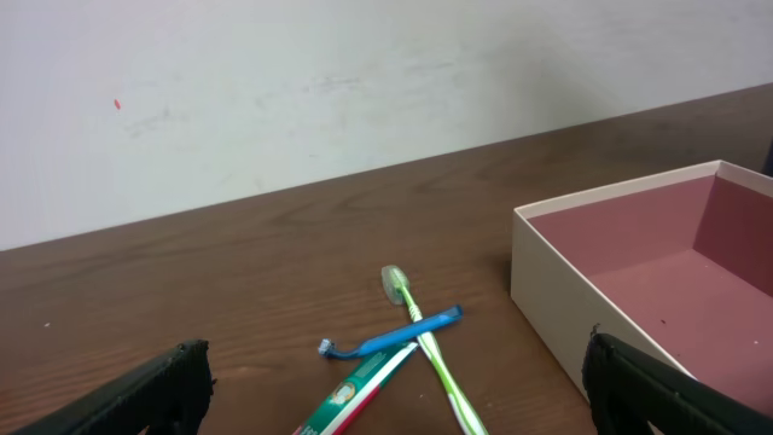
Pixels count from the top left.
Question: How far is the toothbrush at 393,277 from the end of the gripper fingers? Say it as you would aloud.
Answer: twenty-seven centimetres

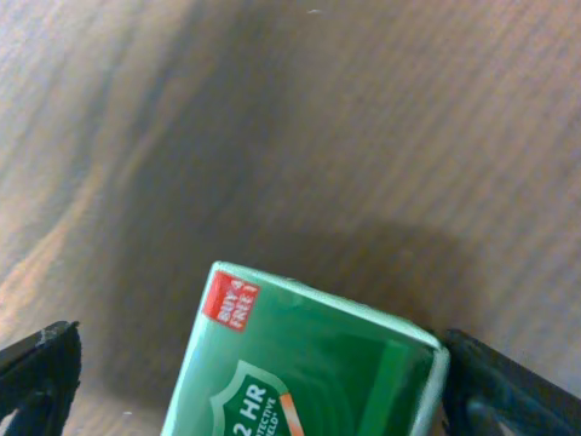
Question: How far is the green soap box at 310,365 from the end of the gripper fingers? Say it as you would aloud.
Answer: two centimetres

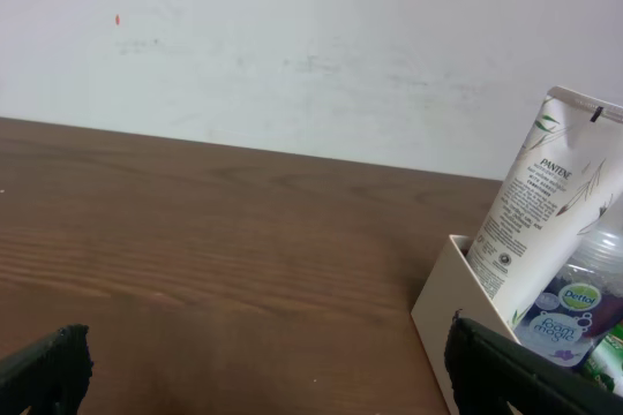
Question: How far is the bottle at 579,306 from the end of the gripper fingers? Say it as you would aloud.
Answer: twenty-nine centimetres

